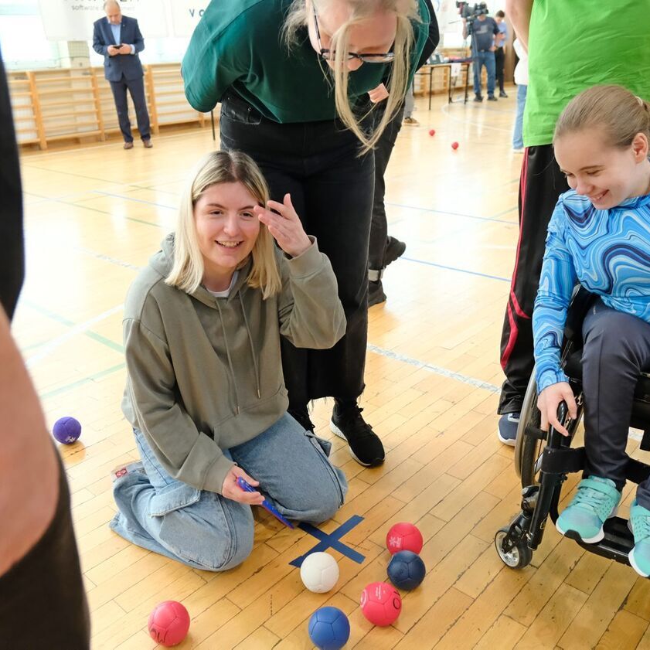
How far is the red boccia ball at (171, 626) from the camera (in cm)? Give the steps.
Opposite edges: (169, 600), (169, 647)
Actual size ≈ 10.1 cm
Size in pixels = 647 - 600 = 47 px
Focal length ≈ 680 px
Distance = focal length * actual size / size in pixels = 680 * 10.1 / 47 = 146.1 cm
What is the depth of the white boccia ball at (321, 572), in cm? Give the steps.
Opposite edges: (319, 551), (319, 593)
Actual size ≈ 9.8 cm
Size in pixels = 593 - 551 = 42 px
Distance = focal length * actual size / size in pixels = 680 * 9.8 / 42 = 158.7 cm
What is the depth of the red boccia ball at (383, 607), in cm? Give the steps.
Opposite edges: (380, 581), (380, 627)
Actual size ≈ 9.9 cm
Size in pixels = 627 - 581 = 46 px
Distance = focal length * actual size / size in pixels = 680 * 9.9 / 46 = 146.3 cm
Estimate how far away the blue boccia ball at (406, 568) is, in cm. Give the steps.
Opposite edges: (405, 550), (405, 591)
Actual size ≈ 9.6 cm
Size in pixels = 591 - 550 = 41 px
Distance = focal length * actual size / size in pixels = 680 * 9.6 / 41 = 159.2 cm
